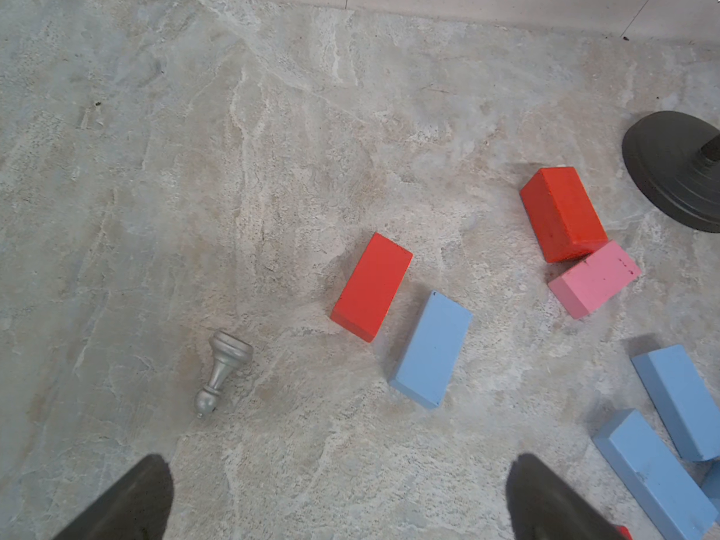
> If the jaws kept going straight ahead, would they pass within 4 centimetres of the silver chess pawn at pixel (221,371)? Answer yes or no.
no
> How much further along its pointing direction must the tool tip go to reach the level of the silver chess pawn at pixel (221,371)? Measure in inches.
3.6 inches
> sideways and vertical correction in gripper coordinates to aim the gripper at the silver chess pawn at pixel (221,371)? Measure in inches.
2.5 inches left and 2.3 inches down
